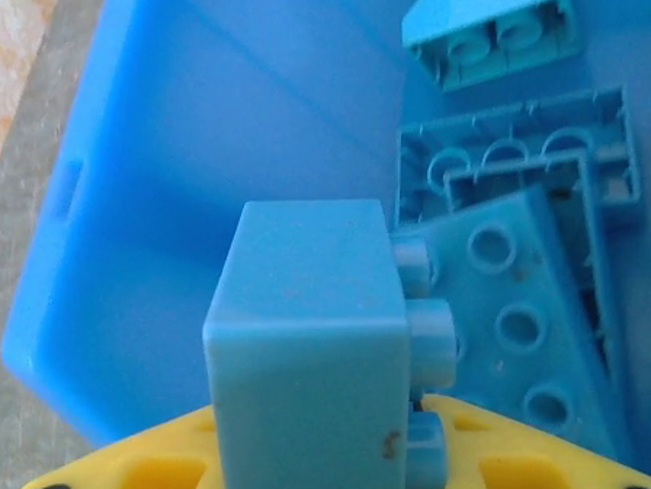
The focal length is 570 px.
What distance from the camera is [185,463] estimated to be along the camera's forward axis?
0.072 m

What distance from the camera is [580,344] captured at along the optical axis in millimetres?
112

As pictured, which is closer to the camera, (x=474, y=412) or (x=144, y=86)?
(x=474, y=412)

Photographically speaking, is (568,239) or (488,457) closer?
(488,457)

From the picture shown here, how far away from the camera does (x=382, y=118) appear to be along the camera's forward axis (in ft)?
0.602

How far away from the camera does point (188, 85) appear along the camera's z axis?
0.117m

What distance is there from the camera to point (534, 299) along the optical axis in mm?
114

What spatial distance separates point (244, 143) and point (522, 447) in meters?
0.088

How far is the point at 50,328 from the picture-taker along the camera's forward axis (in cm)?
9.8

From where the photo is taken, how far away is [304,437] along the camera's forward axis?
60 mm

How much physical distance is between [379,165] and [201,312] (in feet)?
0.276

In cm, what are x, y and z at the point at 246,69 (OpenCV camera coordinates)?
(-1.9, -4.1, 13.1)

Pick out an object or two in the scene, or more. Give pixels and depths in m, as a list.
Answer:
- light blue lego (310, 360): 0.056 m

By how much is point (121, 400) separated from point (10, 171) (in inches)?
11.56

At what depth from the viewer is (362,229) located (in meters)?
0.076

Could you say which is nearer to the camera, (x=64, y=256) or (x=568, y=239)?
(x=64, y=256)

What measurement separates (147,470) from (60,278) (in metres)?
0.042

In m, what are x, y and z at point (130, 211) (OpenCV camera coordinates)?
(-0.037, -0.006, 0.108)
